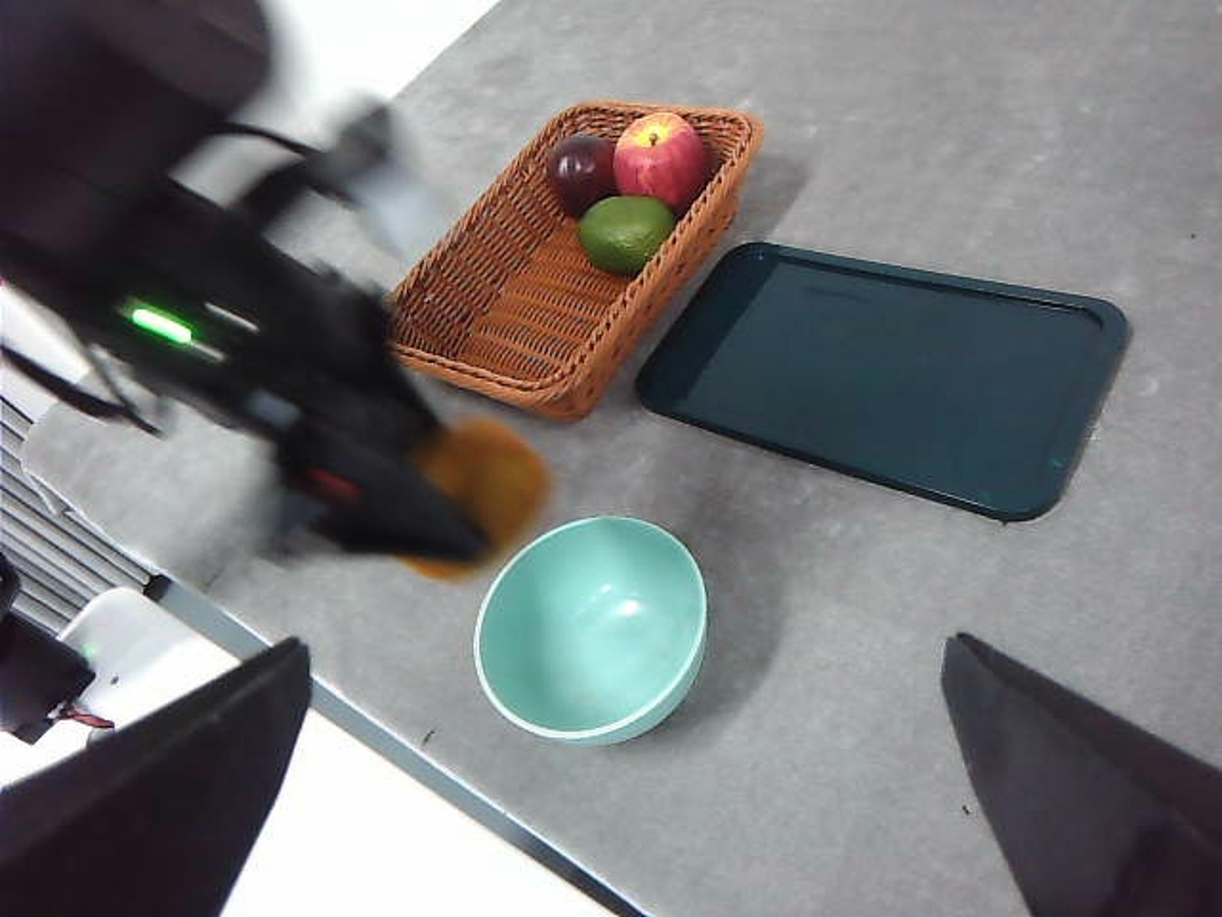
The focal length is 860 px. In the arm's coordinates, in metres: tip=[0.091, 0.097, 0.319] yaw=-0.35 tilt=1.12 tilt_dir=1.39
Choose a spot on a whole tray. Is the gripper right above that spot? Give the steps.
Whole tray: at (883, 371)
Going straight down, the gripper lands: below the picture
Error right in the picture: about 0.067 m
Error up in the picture: about 0.330 m
Picture right, in the arm's axes = (cos(yaw), sin(yaw)) = (cos(-0.35), sin(-0.35)) = (0.939, -0.343)
Picture up, in the arm's axes = (-sin(yaw), cos(yaw)) = (0.343, 0.939)
Move = error right * picture right + error up * picture up = 0.067 * (0.939, -0.343) + 0.330 * (0.343, 0.939) = (0.176, 0.287) m
Goal = tip + move = (0.091, 0.097) + (0.176, 0.287) = (0.267, 0.384) m
Distance to move = sqrt(0.176^2 + 0.287^2) = 0.337 m
Lined up (within 0.02 m)? 0.337 >= 0.02, so no
